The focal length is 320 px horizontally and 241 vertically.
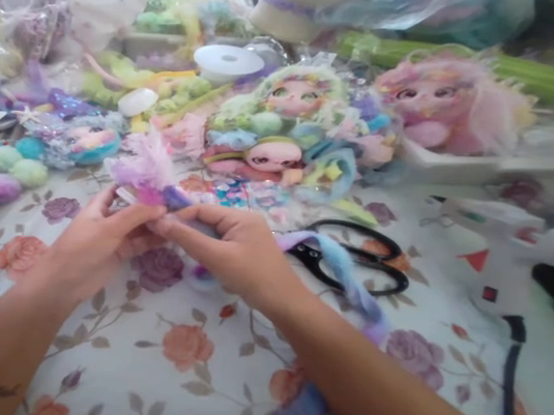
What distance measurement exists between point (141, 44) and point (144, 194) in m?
0.40

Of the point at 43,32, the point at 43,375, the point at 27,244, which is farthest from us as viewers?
the point at 43,32

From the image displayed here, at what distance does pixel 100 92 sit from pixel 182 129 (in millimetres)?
132

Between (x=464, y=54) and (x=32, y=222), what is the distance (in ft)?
1.70

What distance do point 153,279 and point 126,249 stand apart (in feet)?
0.16

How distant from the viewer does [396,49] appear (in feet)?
1.56

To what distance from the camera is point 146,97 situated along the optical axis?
1.176ft

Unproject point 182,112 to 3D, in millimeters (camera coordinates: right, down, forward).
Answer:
(-108, -150, 369)

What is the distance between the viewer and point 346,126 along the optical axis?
37.2 centimetres

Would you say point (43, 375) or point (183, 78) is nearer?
point (43, 375)

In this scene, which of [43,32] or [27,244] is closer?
[27,244]

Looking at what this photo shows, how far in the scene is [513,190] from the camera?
52.1 centimetres

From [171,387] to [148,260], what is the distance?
12.5cm

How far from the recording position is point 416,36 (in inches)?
21.79

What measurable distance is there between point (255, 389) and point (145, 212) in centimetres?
19.0

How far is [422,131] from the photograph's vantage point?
1.387 ft

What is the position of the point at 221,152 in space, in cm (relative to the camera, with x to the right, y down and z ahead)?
(-6.5, -8.7, 39.0)

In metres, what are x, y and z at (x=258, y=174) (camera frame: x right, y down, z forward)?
(-0.024, -0.052, 0.401)

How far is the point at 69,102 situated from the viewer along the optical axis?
33.6 centimetres

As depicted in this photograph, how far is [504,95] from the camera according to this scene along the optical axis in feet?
1.31

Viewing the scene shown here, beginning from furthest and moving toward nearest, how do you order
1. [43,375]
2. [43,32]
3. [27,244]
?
[43,32], [27,244], [43,375]

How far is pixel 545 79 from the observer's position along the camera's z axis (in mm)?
541
